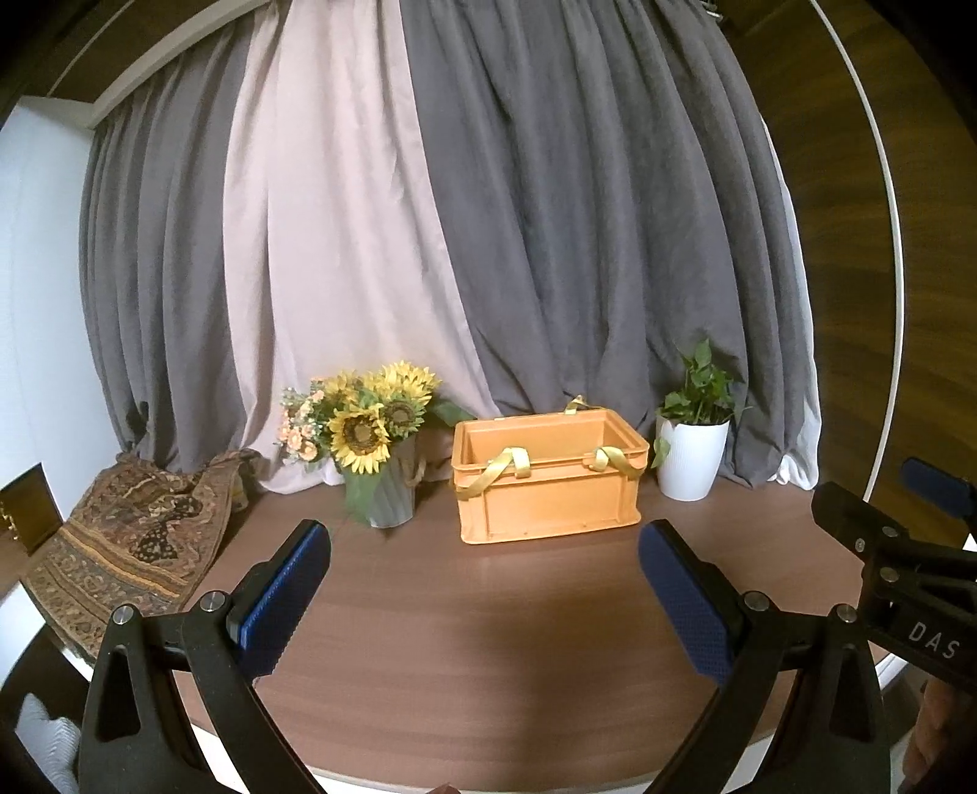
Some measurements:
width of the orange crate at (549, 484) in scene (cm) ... 28.5
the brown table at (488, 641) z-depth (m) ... 0.381
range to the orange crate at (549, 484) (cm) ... 52.8
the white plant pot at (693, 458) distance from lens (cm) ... 56.0
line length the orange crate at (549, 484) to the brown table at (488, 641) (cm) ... 23.8
